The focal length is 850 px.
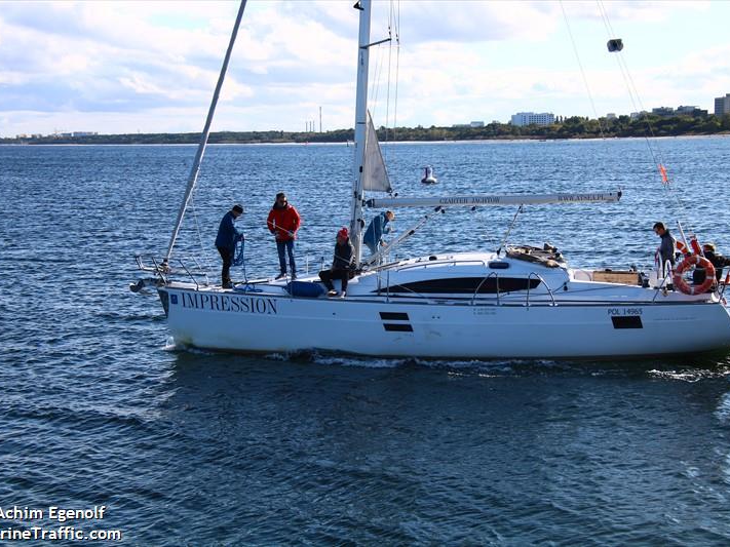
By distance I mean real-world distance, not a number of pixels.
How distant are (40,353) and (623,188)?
51.8 meters

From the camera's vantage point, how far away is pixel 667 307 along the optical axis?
18.9 m

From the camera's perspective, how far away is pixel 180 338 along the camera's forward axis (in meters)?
21.3

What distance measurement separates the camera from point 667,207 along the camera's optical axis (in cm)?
5108

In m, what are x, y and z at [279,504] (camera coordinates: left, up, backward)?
(1.38, -3.76, -13.78)

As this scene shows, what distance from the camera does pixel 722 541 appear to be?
1230cm

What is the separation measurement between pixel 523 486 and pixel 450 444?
2007 millimetres

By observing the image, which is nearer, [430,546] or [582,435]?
[430,546]

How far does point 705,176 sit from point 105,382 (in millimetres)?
66883

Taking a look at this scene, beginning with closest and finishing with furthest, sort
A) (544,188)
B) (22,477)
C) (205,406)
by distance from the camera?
(22,477) → (205,406) → (544,188)

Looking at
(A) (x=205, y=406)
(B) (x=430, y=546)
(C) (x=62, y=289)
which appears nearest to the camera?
(B) (x=430, y=546)

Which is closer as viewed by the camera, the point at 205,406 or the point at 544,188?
the point at 205,406

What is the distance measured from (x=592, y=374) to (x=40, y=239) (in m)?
30.2

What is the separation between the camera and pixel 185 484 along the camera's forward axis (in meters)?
14.6

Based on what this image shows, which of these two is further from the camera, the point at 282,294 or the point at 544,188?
the point at 544,188

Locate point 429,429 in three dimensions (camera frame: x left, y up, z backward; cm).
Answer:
(-126, -305, -1649)

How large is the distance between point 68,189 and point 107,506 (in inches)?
2729

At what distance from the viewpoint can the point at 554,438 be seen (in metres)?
15.9

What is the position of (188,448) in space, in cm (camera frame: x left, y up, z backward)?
(334, -332, -1605)

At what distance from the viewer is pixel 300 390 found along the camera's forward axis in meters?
18.7

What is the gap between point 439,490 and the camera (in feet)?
45.9

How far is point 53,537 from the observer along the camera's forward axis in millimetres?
13185

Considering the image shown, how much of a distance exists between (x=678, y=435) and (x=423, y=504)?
5571 mm
